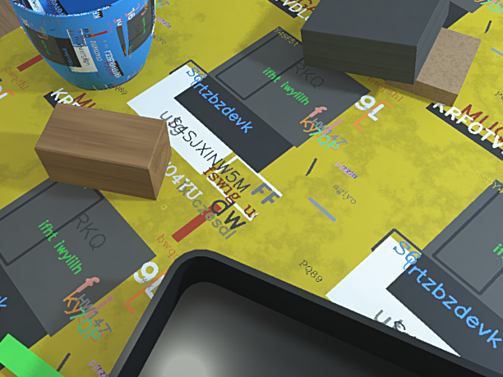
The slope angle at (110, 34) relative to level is 87 degrees.
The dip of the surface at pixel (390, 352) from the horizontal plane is 90 degrees.
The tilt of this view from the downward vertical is 32 degrees.
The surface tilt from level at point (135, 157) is 0 degrees.
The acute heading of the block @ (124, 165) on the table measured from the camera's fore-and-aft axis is 81 degrees.
